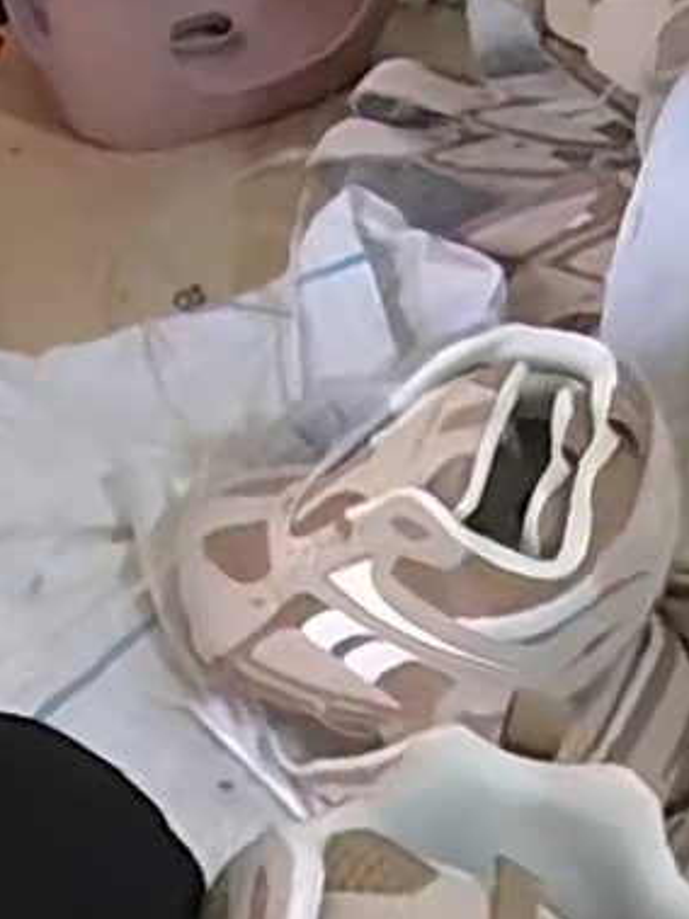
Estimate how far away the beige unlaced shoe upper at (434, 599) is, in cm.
64.8
